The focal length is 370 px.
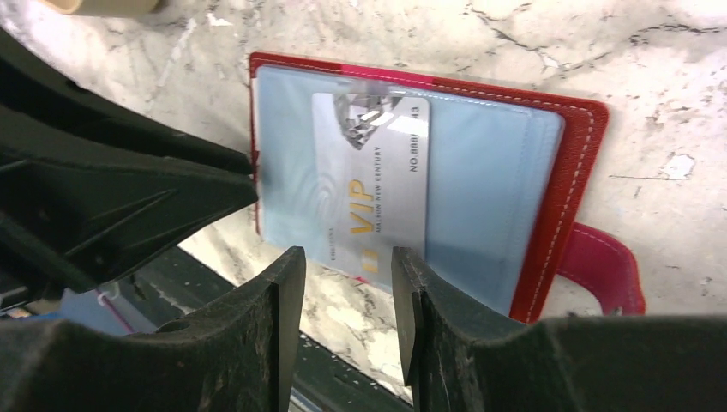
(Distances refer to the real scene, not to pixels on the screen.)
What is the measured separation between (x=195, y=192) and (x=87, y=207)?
1.59 inches

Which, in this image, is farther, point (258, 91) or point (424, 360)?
point (258, 91)

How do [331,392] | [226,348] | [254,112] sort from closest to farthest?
[226,348]
[254,112]
[331,392]

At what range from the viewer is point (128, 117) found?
0.163 meters

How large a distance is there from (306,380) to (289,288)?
0.179m

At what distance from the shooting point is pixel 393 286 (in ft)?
0.539

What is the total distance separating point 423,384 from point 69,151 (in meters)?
0.142

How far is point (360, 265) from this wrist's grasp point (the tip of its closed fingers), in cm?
3.3

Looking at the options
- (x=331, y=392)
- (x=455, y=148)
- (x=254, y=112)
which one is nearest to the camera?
(x=455, y=148)

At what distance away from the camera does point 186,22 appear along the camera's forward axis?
0.682 feet

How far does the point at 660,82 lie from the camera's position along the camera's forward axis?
0.341ft

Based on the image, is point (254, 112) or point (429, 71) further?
point (254, 112)

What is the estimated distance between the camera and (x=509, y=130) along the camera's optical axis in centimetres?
12.1

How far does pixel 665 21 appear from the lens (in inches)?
3.91

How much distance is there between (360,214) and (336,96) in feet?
0.171

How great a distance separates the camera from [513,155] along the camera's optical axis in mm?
123

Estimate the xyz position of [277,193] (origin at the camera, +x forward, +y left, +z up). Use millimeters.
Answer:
(195, 47, 8)

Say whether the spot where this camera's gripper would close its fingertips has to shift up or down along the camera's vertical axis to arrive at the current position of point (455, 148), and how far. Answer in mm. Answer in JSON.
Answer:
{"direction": "up", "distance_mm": 40}

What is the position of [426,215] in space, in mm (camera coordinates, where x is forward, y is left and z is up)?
(151, -24, -3)

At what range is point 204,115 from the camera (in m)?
0.227

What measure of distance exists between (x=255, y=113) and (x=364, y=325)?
0.422 ft

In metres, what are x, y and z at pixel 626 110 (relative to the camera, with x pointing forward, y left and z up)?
(0.110, -0.078, 0.029)

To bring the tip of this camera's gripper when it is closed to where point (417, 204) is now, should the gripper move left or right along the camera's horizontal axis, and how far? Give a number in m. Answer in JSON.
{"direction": "right", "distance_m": 0.028}

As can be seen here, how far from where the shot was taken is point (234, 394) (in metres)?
0.068

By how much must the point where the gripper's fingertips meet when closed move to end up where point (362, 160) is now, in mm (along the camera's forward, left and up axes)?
(9, -5, 39)

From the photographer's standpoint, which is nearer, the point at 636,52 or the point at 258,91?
the point at 636,52

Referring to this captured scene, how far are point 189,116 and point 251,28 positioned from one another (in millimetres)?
83
